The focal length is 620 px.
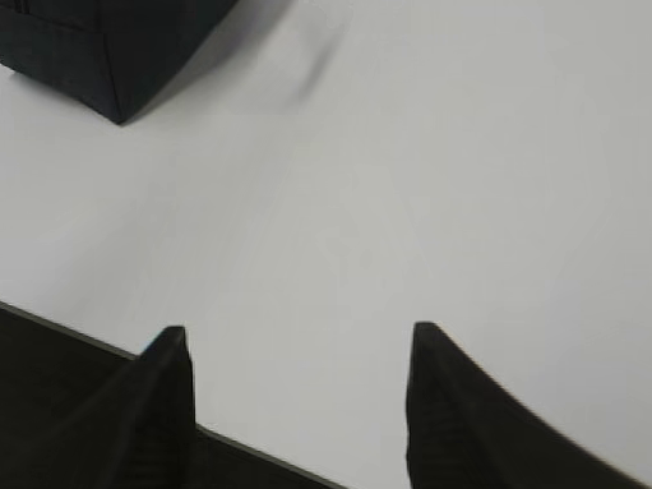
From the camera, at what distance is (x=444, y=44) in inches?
20.97

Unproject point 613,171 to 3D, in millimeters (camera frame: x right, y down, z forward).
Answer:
(211, -54, 472)

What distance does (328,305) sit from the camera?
0.401 m

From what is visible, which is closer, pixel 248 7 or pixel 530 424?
pixel 530 424

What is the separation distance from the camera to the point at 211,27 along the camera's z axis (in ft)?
1.691

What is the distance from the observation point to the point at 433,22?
0.546m

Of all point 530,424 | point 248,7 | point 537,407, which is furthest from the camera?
point 248,7

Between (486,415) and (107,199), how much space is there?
389 mm

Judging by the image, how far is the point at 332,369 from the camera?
0.379 meters

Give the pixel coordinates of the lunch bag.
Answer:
(102, 23)

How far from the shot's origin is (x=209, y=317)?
1.283 feet

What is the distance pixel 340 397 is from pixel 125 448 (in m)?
0.303

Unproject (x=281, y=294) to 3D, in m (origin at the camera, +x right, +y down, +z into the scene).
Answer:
(-0.029, 0.032, 0.402)

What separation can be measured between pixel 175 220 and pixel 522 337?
239 mm

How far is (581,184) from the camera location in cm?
46.4

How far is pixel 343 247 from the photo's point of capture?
1.390 ft

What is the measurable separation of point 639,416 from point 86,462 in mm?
376

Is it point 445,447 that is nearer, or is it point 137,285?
point 445,447
